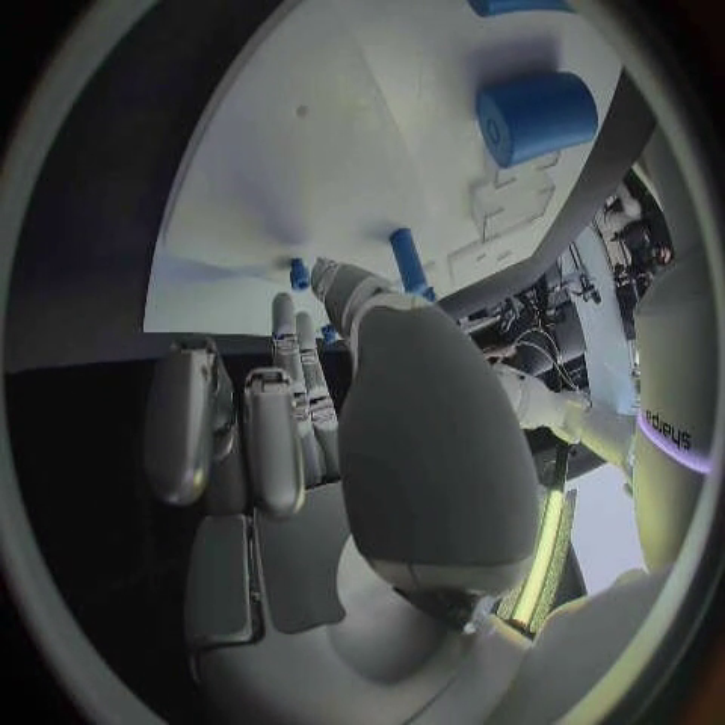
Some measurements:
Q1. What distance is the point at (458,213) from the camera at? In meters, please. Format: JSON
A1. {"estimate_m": 0.140}

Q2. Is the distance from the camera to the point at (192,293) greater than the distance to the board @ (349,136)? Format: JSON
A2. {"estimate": true}

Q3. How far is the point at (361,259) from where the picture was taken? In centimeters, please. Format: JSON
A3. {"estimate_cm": 16.0}

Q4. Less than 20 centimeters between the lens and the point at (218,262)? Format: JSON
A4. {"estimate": true}

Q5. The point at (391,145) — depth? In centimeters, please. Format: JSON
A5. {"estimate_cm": 7.7}

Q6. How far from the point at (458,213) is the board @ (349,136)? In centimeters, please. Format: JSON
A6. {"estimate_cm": 11.4}

